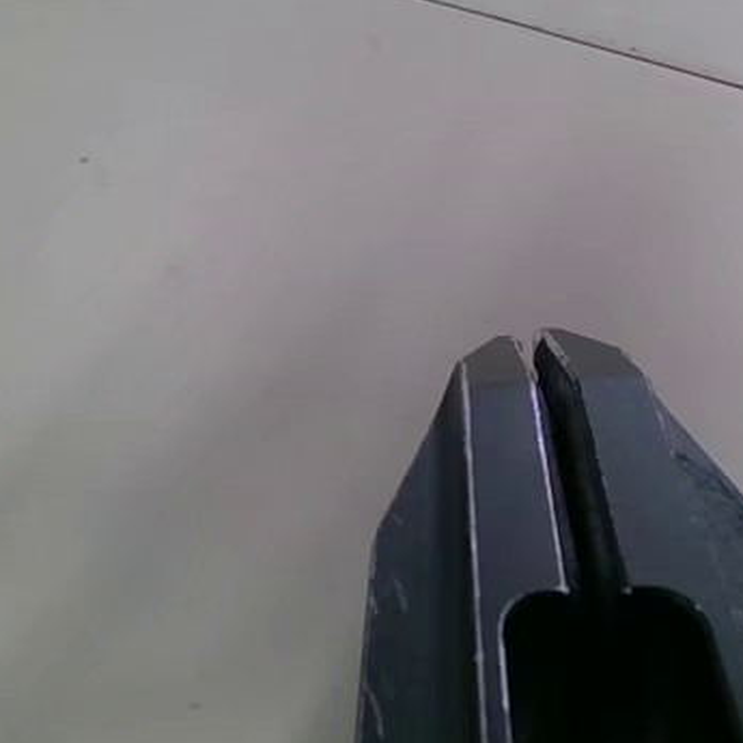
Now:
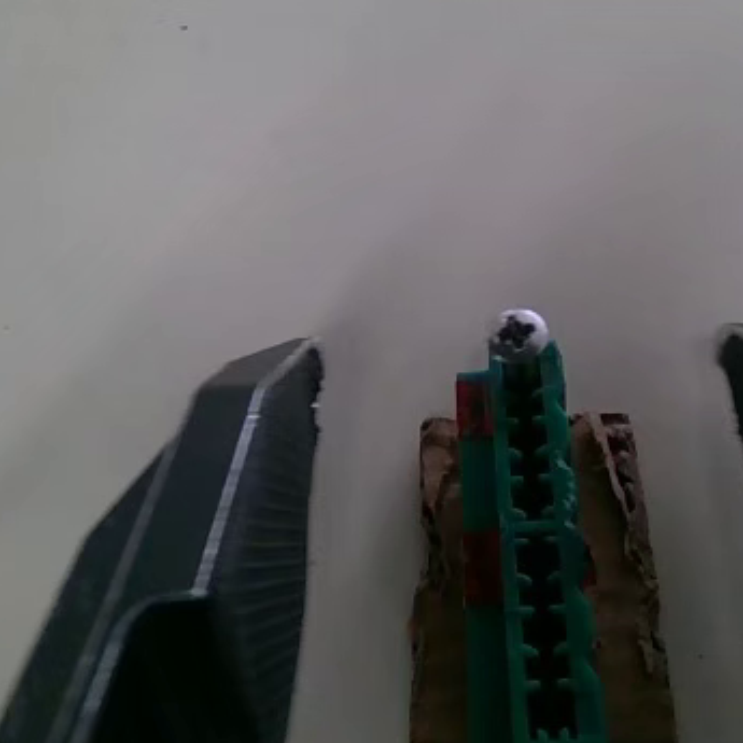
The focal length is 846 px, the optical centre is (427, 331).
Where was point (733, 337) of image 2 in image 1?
moved
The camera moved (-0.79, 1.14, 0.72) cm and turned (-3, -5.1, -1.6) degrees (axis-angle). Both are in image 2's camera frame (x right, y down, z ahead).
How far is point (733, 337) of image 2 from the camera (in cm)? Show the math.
Same point in image 1: it moved, so can't triangulate
Depth ≈ 10.2 cm
